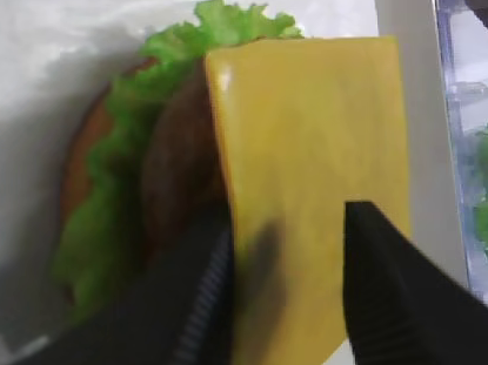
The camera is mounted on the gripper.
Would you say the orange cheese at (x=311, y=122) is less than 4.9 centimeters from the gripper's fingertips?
yes
